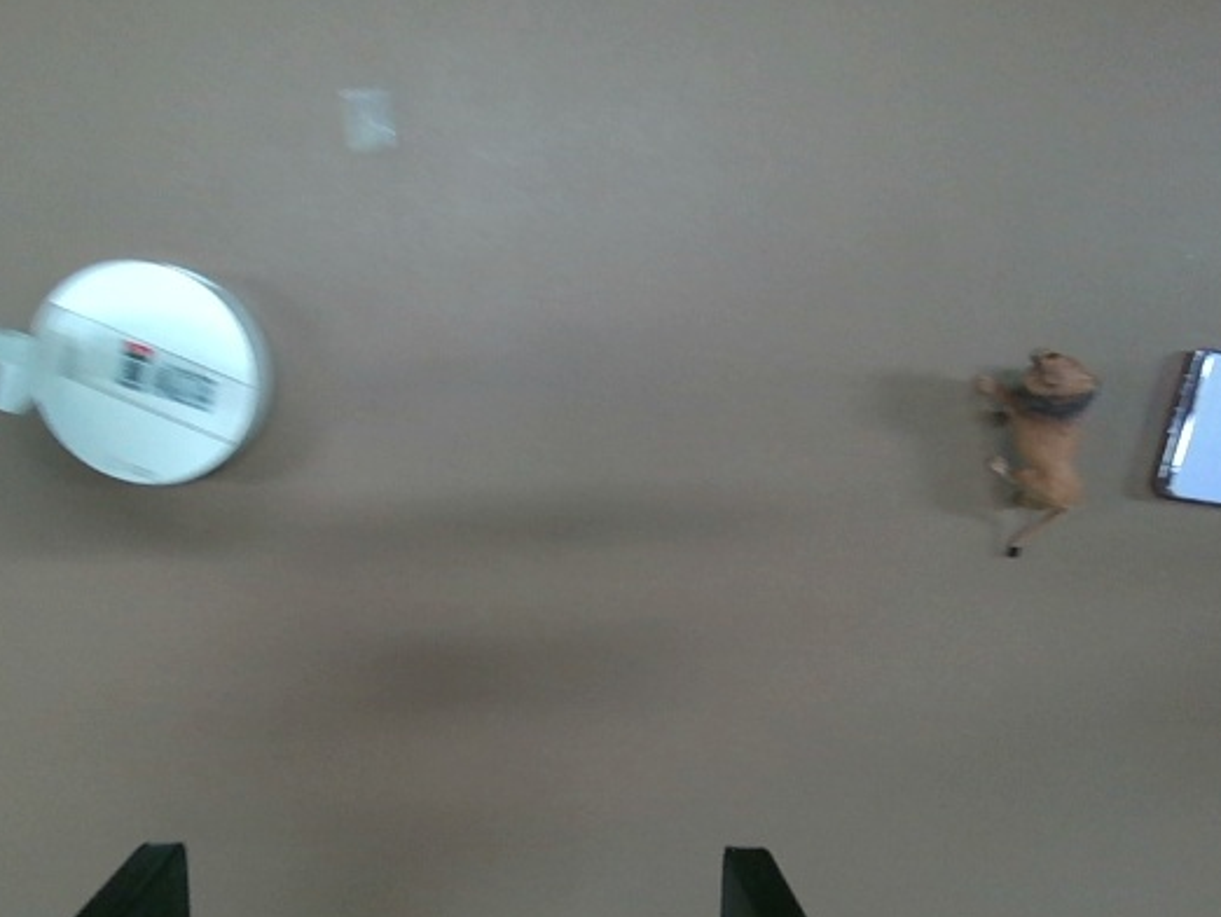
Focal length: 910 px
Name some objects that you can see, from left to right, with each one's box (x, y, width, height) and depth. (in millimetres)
clear plastic piece: [342, 89, 56, 63]; 487 mm
brown lion figurine: [975, 351, 124, 206]; 482 mm

